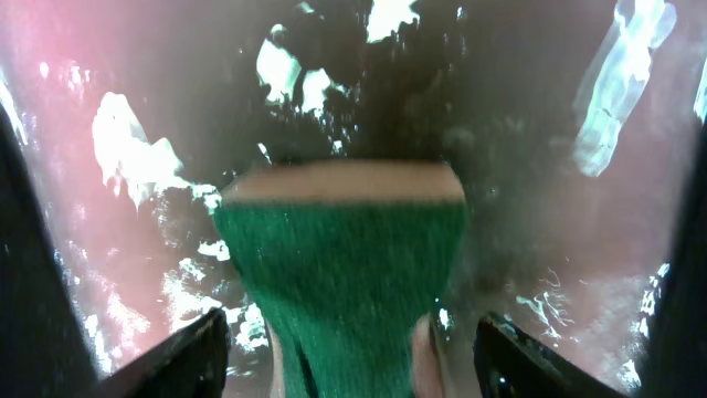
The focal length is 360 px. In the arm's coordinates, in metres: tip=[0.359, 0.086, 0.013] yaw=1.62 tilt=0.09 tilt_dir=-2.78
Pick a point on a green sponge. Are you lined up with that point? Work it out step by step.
Green sponge: pixel (343, 275)
Where the gripper would land: (349, 329)
Offset right in the image ≈ -0.002 m
Offset up in the image ≈ 0.021 m
Image right, in the arm's axes = (cos(yaw), sin(yaw)) = (cos(1.62), sin(1.62)) = (-0.049, 0.999)
Image up, in the arm's axes = (-sin(yaw), cos(yaw)) = (-0.999, -0.049)
Move = offset right × image right + offset up × image up = -0.002 × (-0.049, 0.999) + 0.021 × (-0.999, -0.049) = (-0.021, -0.003) m
Goal = tip + move = (0.359, 0.086) + (-0.021, -0.003) = (0.338, 0.083) m
Distance to move = √((-0.021)² + (-0.003)²) = 0.021 m
Lined up (within 0.02 m)? 0.021 ≥ 0.02, so no
